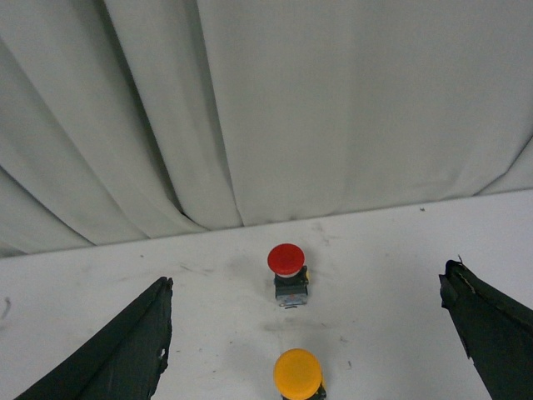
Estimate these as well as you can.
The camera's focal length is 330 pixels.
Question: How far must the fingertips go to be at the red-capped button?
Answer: approx. 23.5 centimetres

